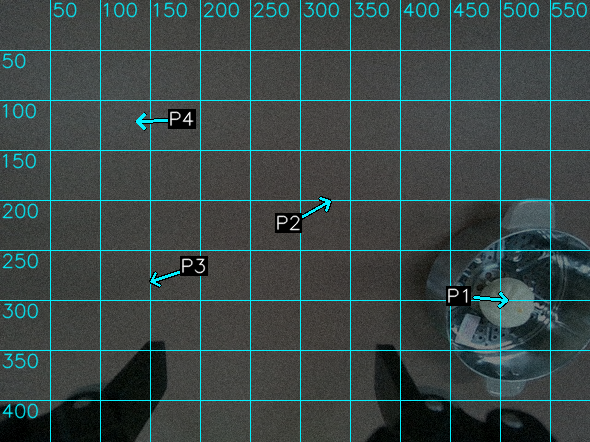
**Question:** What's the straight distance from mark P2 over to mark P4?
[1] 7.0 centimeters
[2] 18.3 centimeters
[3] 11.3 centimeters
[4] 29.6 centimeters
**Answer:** [4] 29.6 centimeters

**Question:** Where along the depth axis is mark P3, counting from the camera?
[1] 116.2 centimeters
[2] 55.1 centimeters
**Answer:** [2] 55.1 centimeters

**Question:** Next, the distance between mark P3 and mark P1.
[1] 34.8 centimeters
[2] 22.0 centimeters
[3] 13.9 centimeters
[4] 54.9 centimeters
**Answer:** [4] 54.9 centimeters

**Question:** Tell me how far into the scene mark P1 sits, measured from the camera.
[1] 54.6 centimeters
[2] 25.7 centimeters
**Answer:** [1] 54.6 centimeters

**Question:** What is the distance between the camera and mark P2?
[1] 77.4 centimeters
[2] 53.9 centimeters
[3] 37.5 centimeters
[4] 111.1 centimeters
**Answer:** [2] 53.9 centimeters

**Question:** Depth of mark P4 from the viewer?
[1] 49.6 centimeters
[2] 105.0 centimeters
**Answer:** [1] 49.6 centimeters

